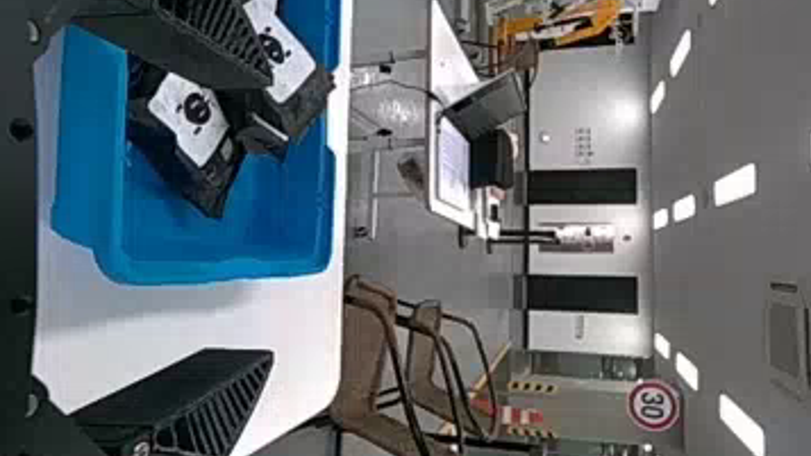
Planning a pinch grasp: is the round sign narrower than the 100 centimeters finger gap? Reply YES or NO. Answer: YES
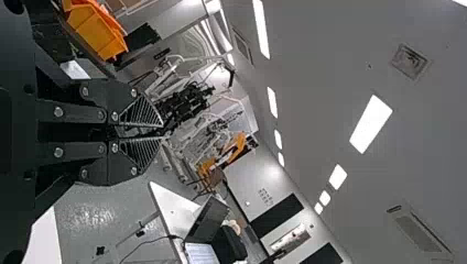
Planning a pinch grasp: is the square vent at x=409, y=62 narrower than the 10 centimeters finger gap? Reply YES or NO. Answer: NO
